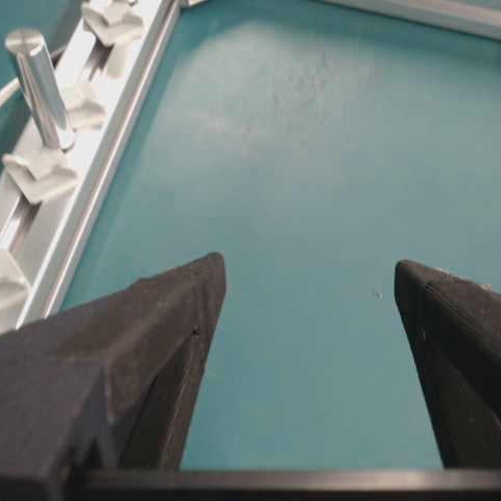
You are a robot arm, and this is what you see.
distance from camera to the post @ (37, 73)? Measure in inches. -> 8.3 in
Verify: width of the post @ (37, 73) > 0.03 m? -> Nope
